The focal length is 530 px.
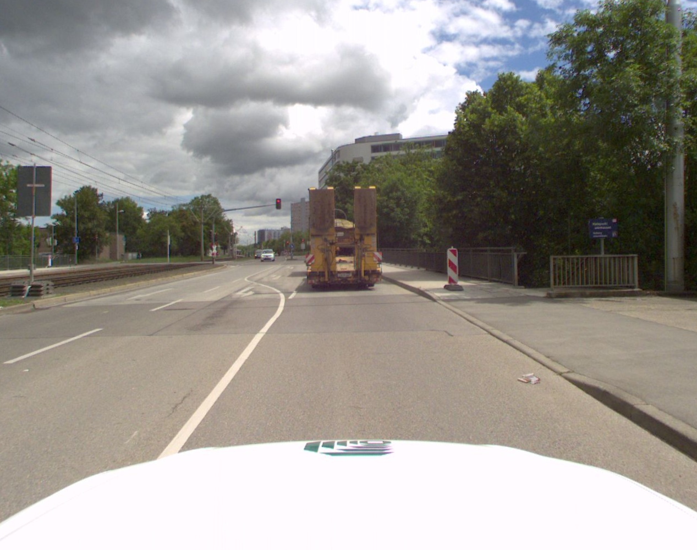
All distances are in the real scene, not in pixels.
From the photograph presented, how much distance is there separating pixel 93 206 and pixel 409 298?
61.4 m

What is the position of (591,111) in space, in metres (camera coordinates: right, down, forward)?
(6.49, -4.33, 14.10)

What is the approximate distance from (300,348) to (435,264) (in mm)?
19848

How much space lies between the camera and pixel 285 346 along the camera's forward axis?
8169 mm

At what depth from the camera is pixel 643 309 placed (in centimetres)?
1142

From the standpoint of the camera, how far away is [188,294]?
18351 millimetres

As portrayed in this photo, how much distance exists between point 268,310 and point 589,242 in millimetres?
10688

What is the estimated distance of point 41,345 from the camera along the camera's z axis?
8.61 m

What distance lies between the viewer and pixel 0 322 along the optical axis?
11.9 m

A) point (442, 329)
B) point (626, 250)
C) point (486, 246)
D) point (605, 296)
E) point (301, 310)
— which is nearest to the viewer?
point (442, 329)

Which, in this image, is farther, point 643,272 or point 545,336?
point 643,272

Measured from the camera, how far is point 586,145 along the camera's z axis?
15.2m

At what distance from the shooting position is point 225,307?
13769 millimetres

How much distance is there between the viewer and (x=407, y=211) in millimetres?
53944

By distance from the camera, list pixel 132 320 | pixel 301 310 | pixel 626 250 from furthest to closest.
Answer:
pixel 626 250 > pixel 301 310 > pixel 132 320

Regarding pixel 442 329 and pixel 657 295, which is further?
pixel 657 295

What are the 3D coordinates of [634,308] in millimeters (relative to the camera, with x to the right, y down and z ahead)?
(6056, 681, 11478)

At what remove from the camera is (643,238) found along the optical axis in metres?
15.3

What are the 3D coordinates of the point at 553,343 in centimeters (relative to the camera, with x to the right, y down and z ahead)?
(293, 94, 777)

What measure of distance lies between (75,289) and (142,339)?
40.4ft

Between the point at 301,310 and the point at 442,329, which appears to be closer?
the point at 442,329

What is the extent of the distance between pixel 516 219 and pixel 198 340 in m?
20.3

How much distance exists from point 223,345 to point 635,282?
12.7 m
